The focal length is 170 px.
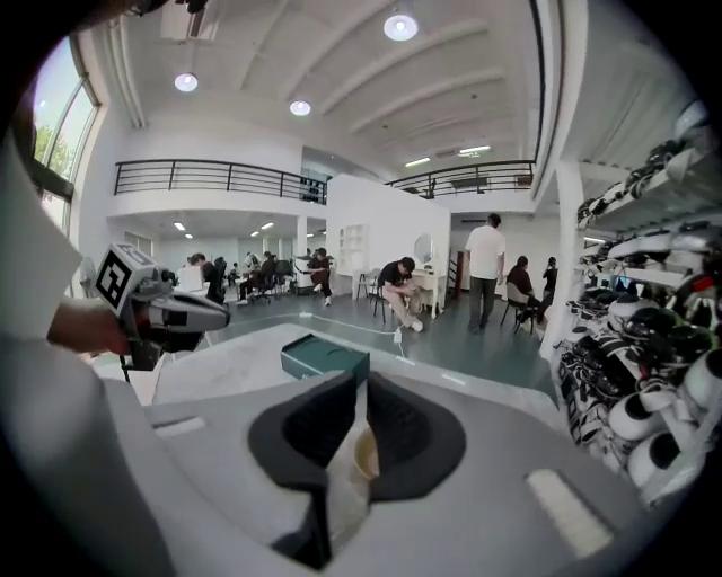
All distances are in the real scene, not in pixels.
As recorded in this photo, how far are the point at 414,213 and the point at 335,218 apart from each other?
270.5 cm

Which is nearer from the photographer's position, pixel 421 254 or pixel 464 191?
pixel 421 254

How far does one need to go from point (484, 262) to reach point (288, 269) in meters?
4.58

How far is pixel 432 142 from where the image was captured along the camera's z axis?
18.725 ft

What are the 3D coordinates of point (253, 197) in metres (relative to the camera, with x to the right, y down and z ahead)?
(-3.066, -2.585, 4.056)

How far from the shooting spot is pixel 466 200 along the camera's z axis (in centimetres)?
384.0

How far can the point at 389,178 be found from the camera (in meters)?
7.49

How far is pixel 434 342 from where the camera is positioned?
7.207 ft

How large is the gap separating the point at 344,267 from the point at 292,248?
420.8 centimetres

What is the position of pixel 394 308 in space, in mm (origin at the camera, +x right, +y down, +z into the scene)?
(535, 322, 2673)

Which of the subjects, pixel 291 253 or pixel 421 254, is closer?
pixel 421 254

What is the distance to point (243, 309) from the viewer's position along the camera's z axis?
11.132ft

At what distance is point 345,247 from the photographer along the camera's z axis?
15.967 ft

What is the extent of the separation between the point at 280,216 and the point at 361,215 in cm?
270.5

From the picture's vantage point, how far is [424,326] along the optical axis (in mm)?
2720

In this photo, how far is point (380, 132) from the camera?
5520 millimetres

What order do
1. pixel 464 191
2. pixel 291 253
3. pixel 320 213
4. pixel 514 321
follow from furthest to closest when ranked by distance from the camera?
1. pixel 291 253
2. pixel 320 213
3. pixel 464 191
4. pixel 514 321

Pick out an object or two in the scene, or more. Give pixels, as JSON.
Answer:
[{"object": "bowl", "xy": [363, 450]}]
